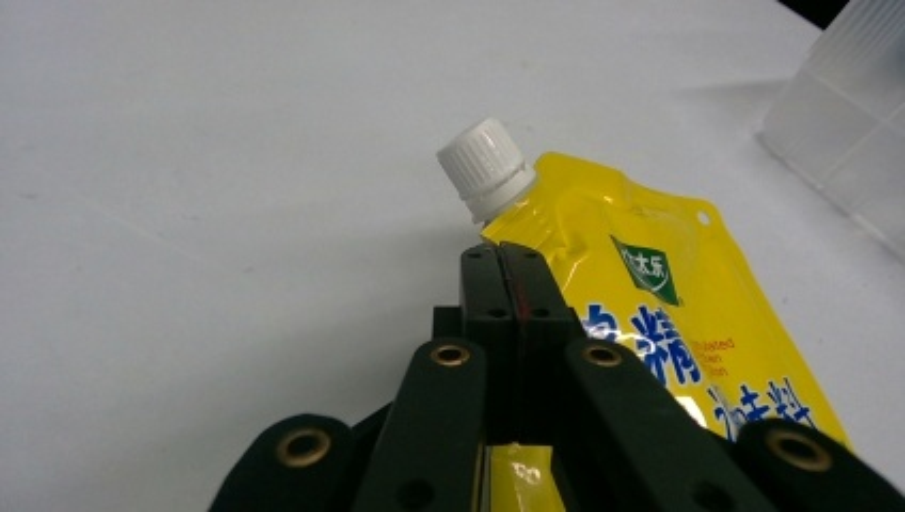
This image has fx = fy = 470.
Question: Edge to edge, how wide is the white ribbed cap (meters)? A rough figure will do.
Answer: around 0.02 m

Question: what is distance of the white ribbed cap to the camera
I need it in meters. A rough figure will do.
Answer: around 0.11 m

